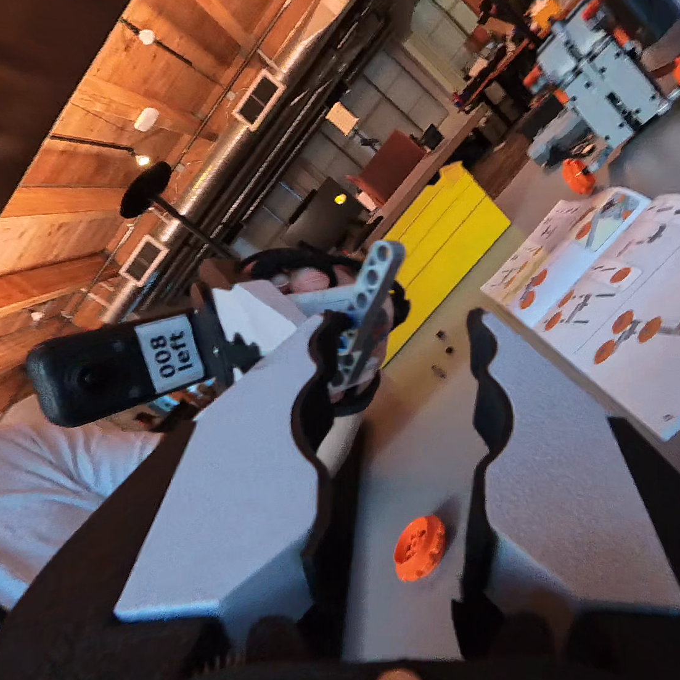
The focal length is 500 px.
Operator: Depth reading at point (38, 357)?
Robot: 25.7 cm
Operator: whether the yellow bin at (443, 238) is farther from the viewer than the orange wheel at (419, 547)
Robot: yes
Operator: Where along the depth axis is point (673, 271), counting from the camera?
Robot: 25.4 cm
Operator: Give the depth of point (151, 565) relative to the camera.
Robot: 7.1 cm
Operator: point (396, 445) further than 100 cm from cam
Robot: no
Operator: Check whether point (531, 396) lies at a greater depth than point (387, 184).
Robot: no
Operator: Estimate depth: point (342, 495).
Robot: 43.9 cm
Operator: Distance between the orange wheel at (419, 547) and the yellow bin at (443, 238) please
Robot: 44.5 cm
